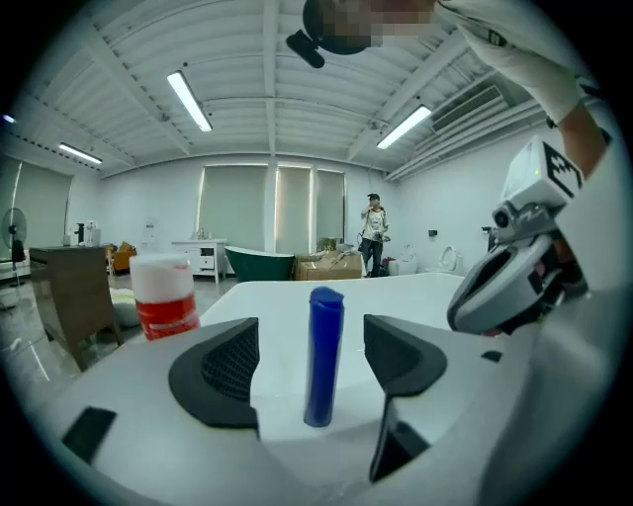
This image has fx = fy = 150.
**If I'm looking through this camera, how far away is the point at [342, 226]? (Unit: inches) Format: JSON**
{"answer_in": 144.9}

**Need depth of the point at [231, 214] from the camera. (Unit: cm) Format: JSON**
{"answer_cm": 305.6}

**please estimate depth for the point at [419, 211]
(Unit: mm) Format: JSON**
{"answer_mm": 3145}

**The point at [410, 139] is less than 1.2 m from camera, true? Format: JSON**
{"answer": false}

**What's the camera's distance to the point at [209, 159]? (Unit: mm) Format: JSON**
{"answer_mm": 2818}

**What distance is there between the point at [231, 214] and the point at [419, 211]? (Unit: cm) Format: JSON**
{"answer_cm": 441.3}

